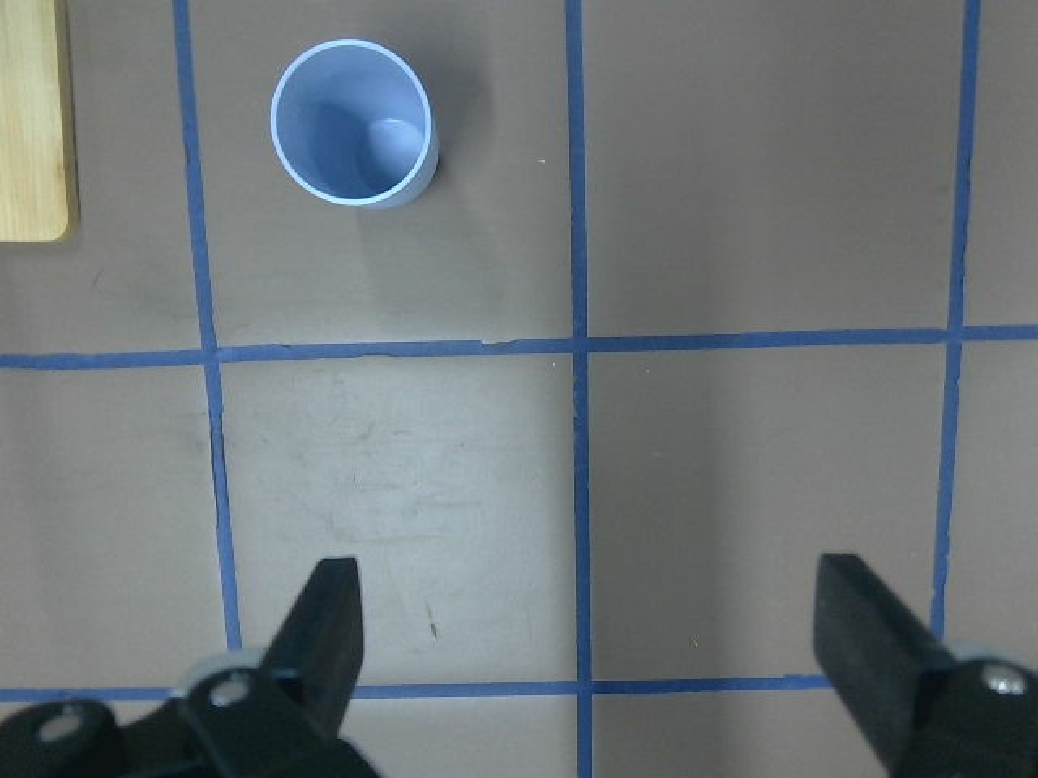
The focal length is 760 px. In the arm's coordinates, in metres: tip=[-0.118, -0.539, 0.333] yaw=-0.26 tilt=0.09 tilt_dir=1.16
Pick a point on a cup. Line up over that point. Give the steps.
Cup: at (351, 114)
Going straight down, the gripper lands at: (556, 383)
Offset right in the picture ~ -0.119 m
Offset up in the picture ~ 0.166 m
Picture right, in the arm's axes = (cos(yaw), sin(yaw)) = (cos(-0.26), sin(-0.26)) = (0.966, -0.257)
Picture up, in the arm's axes = (-sin(yaw), cos(yaw)) = (0.257, 0.966)
Move = offset right * picture right + offset up * picture up = -0.119 * (0.966, -0.257) + 0.166 * (0.257, 0.966) = (-0.072, 0.191) m
Target = tip + move = (-0.118, -0.539) + (-0.072, 0.191) = (-0.190, -0.348) m
Distance to move = sqrt((-0.072)**2 + 0.191**2) = 0.204 m
Already lined up (within 0.02 m)? 0.204 >= 0.02, so no
